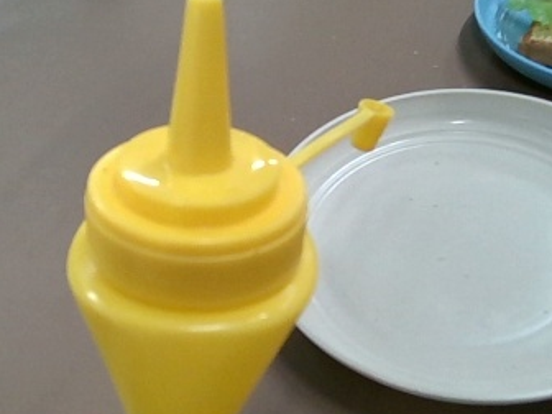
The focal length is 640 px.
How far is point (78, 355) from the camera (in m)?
0.33
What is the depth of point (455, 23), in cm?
46.8
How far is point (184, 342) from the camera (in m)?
0.10
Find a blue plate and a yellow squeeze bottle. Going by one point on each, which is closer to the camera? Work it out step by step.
Blue plate: pixel (501, 27), depth ≈ 43.0 cm
Yellow squeeze bottle: pixel (191, 266), depth ≈ 9.9 cm
Comparison: 9.9 < 43.0
Closer to the camera: yellow squeeze bottle
